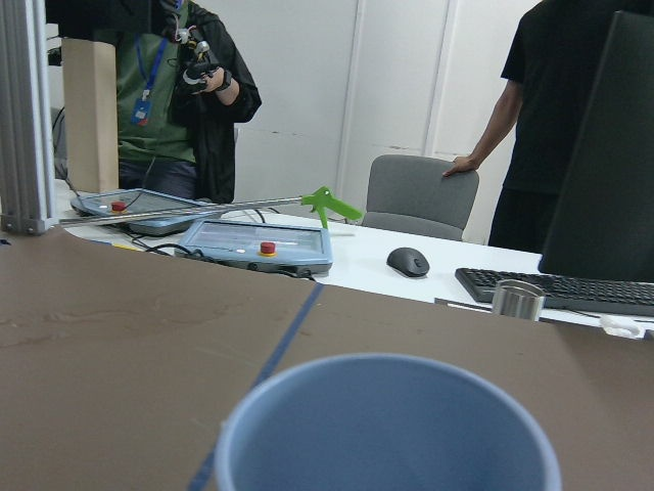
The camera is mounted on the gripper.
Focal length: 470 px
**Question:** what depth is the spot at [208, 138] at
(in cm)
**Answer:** 160.6 cm.

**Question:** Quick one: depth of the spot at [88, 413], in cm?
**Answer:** About 32.1 cm.

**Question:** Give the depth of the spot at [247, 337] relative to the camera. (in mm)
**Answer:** It's roughly 444 mm from the lens.

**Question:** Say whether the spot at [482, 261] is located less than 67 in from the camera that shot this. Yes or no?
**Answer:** yes

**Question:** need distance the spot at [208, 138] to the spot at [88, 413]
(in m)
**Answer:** My estimate is 1.390 m.

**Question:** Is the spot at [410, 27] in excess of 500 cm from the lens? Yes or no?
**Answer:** no

